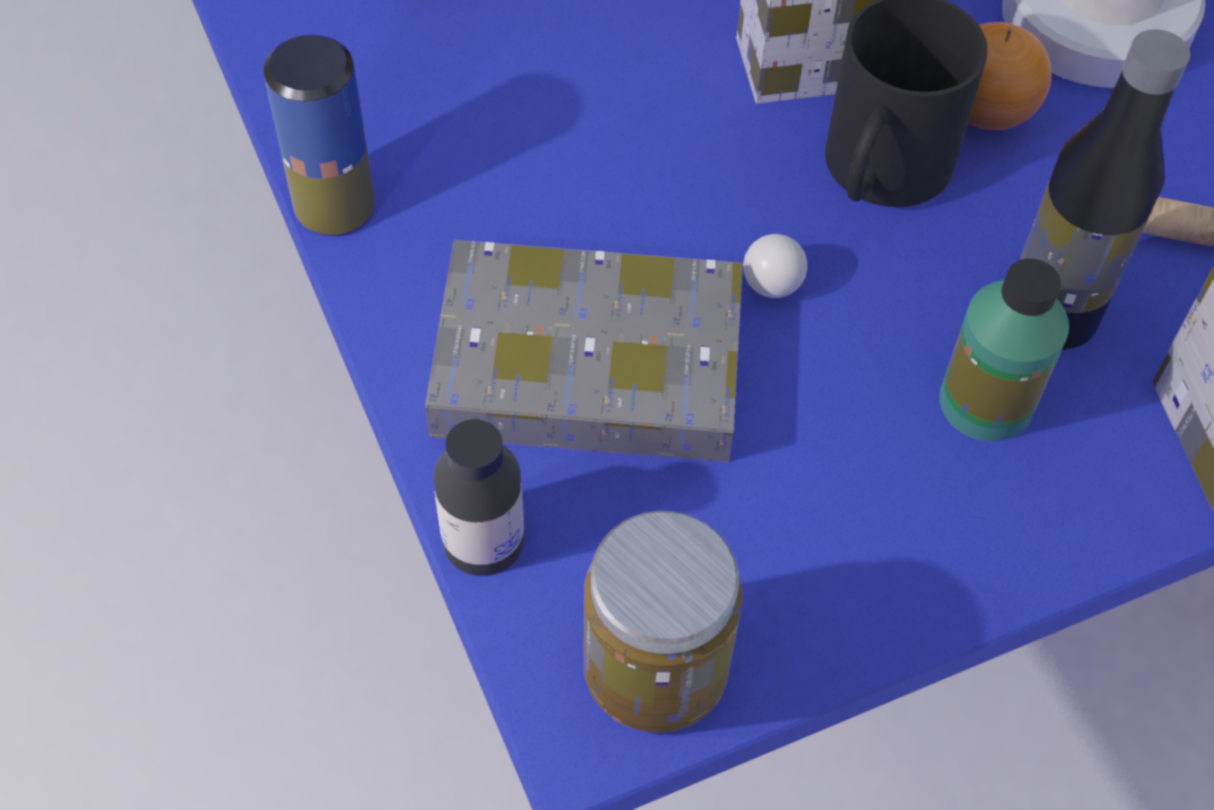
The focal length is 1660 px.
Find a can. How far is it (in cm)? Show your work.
Pixel: (321, 133)
Opposite edges: (279, 143), (364, 126)
Apparent span = sqrt((364 - 279)**2 + (143 - 126)**2) = 87 px
True span ~ 5.2 cm
Depth = focal length * true span / apparent span = 1660 * 5.2 / 87 = 99.2 cm
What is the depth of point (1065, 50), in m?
1.139
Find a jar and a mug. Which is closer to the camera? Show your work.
Jar: pixel (660, 620), depth ~ 80.8 cm
Mug: pixel (897, 121), depth ~ 103.0 cm
Depths: 80.8 < 103.0
Closer: jar
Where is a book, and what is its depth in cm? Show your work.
Pixel: (589, 350)
Opposite edges: (437, 337), (736, 362)
Apparent span = sqrt((736 - 437)**2 + (362 - 337)**2) = 300 px
True span ~ 17.9 cm
Depth = focal length * true span / apparent span = 1660 * 17.9 / 300 = 99.0 cm
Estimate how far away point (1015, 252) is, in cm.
107.9
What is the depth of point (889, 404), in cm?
101.5
